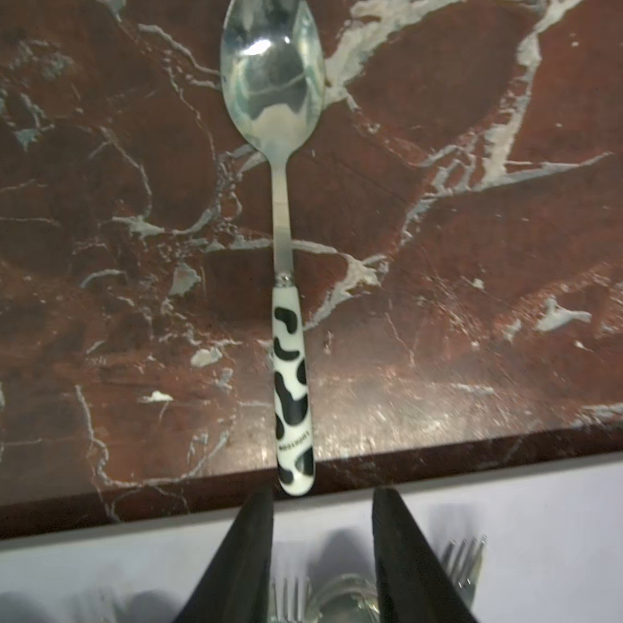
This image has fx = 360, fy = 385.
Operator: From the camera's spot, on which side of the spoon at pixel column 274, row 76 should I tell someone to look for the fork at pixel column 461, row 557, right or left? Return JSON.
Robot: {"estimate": "right"}
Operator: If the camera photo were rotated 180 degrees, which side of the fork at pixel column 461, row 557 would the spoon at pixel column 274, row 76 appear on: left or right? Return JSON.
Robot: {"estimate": "right"}
